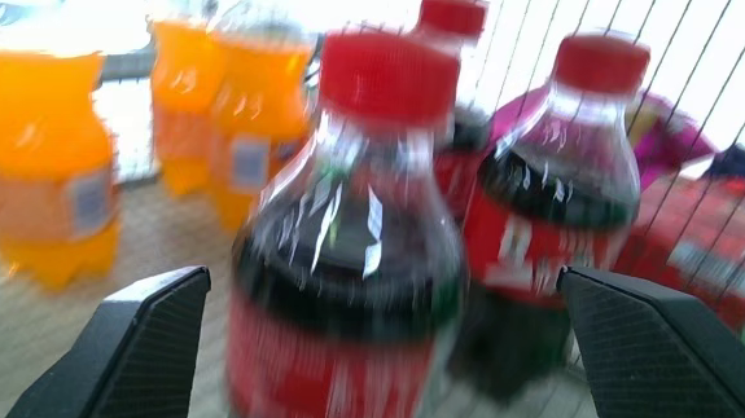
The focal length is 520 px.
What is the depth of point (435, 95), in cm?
11.8
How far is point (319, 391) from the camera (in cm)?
13.0
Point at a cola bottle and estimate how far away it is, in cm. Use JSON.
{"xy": [341, 295], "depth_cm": 11.9}
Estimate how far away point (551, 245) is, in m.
0.193
